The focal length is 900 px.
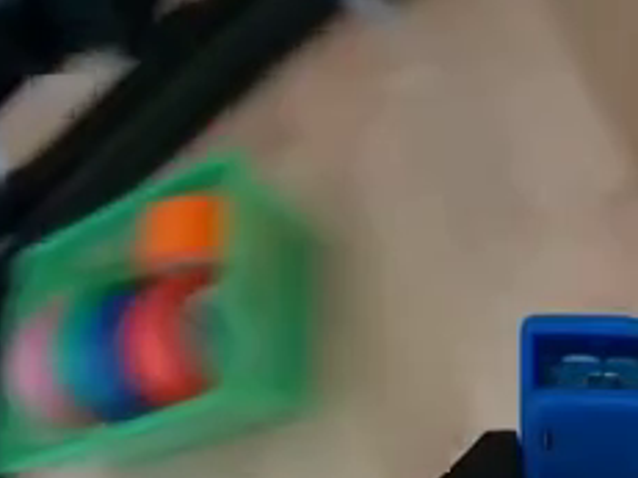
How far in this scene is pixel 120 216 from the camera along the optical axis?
0.421m

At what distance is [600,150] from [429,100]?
9.7 cm

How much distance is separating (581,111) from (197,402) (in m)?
0.180

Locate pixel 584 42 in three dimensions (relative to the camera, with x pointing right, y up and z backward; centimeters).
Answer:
(10.4, 7.8, -34.6)

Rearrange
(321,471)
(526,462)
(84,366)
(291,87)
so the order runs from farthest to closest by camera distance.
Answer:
(291,87) > (84,366) > (321,471) > (526,462)

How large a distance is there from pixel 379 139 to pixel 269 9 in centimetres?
11.5

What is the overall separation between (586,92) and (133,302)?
199mm

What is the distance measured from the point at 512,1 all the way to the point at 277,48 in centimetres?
14.3

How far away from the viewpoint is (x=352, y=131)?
0.425 meters

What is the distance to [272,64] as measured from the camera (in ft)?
1.599

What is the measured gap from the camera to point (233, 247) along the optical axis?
0.364 metres

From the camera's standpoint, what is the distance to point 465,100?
0.380 m

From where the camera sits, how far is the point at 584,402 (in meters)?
0.084

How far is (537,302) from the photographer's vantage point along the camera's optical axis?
0.316 m

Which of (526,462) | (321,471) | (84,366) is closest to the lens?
(526,462)

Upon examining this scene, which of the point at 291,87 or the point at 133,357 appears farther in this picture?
the point at 291,87

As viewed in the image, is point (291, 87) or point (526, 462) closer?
point (526, 462)

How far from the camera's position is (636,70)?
323mm

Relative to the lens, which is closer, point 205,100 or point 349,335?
point 349,335

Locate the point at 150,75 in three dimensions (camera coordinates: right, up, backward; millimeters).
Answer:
(-92, 92, -550)

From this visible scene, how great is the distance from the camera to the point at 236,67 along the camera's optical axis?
49.4cm

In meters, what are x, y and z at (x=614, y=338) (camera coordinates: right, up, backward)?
(0.033, -0.011, -0.097)

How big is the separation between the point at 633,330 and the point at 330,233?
31.4 centimetres
